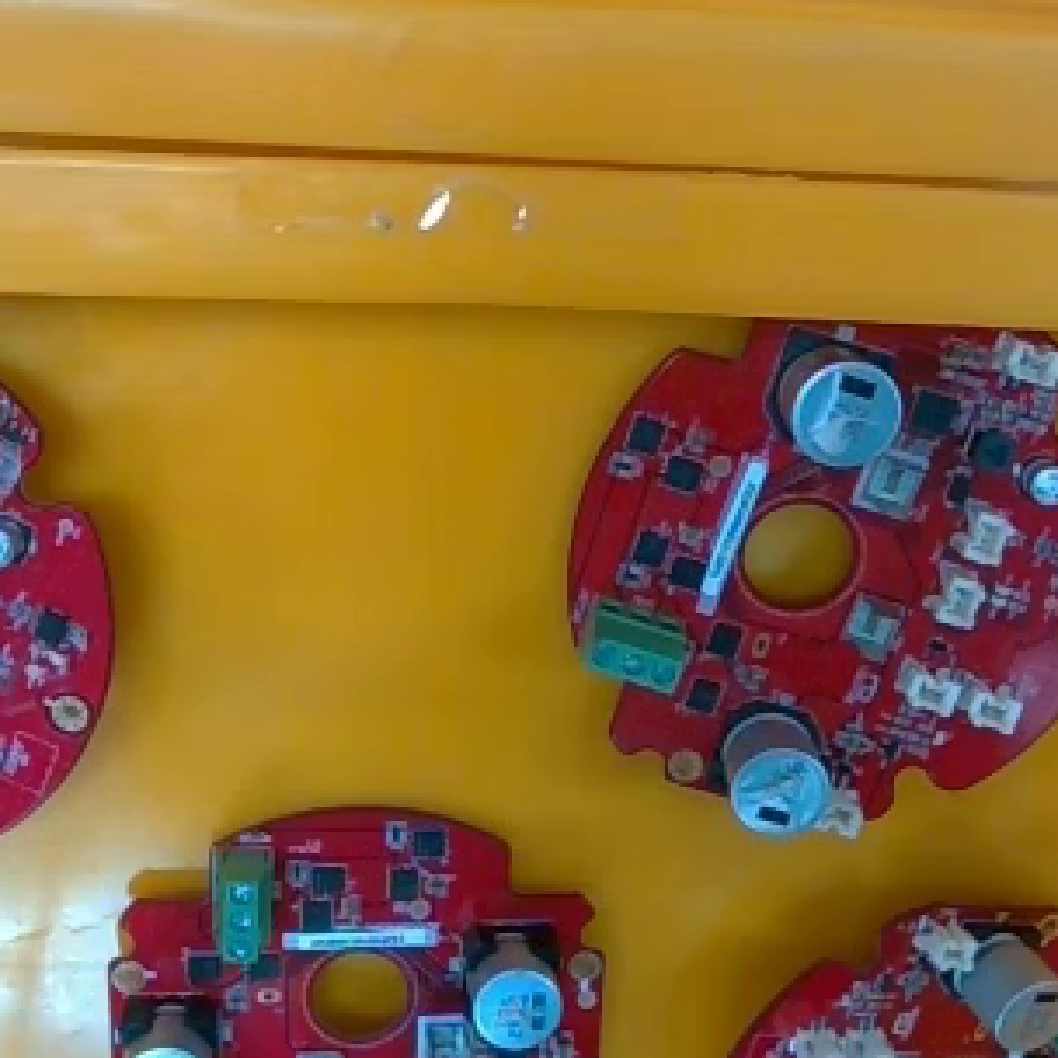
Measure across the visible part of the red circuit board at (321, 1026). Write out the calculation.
True size: about 9.1 cm
Opposite edges: (113, 1026), (600, 1026)
Size in pixels = 600 - 113 = 487 px
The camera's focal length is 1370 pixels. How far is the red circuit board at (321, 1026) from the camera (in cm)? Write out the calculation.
Distance from the camera = focal length * true size / size in pixels = 1370 * 9.1 / 487 = 25.6 cm
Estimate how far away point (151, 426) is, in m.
0.217
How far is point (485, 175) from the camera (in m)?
0.144
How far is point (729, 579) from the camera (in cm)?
22.8
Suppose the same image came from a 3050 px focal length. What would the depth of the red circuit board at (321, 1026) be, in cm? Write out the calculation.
Distance from the camera = focal length * true size / size in pixels = 3050 * 9.1 / 487 = 57.0 cm
